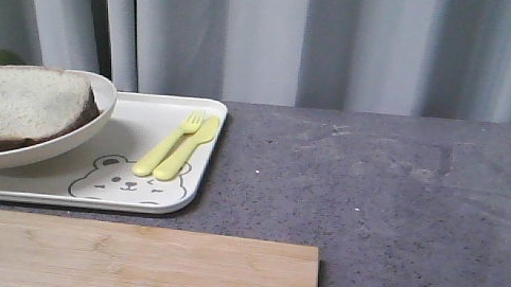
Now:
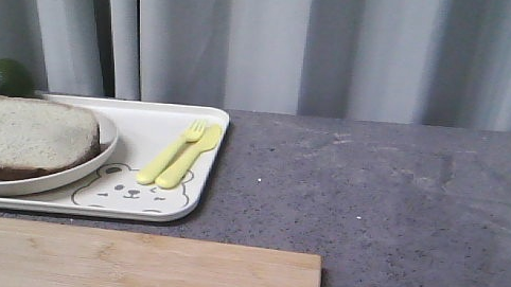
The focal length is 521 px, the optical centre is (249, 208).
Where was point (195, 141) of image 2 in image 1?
[193, 133]
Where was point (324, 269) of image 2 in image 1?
[322, 261]
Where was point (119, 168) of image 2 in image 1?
[116, 160]
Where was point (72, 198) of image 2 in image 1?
[69, 190]
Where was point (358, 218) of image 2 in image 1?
[357, 210]
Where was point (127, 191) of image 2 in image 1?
[124, 183]
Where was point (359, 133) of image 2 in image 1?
[358, 125]
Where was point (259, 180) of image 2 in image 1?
[257, 172]
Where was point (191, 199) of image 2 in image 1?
[188, 191]
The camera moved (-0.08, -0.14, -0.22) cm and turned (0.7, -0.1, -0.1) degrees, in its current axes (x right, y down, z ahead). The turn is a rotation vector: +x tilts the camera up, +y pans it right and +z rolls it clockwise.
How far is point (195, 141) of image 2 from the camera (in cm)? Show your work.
In image 1: (193, 133)
Lens distortion: small
Corrected for the turn = (193, 133) rotated by (-0.7, 0.1, 0.1) degrees = (194, 139)
Parallax in y = 139 − 141 = -2 px, too small to triangulate
Estimated depth ≈ 62.2 cm
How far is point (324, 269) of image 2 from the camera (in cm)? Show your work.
In image 1: (322, 261)
Lens distortion: small
Corrected for the turn = (322, 261) rotated by (-0.7, 0.1, 0.1) degrees = (323, 268)
Parallax in x = 323 − 324 = -1 px, too small to triangulate
Estimated depth ≈ 43.5 cm
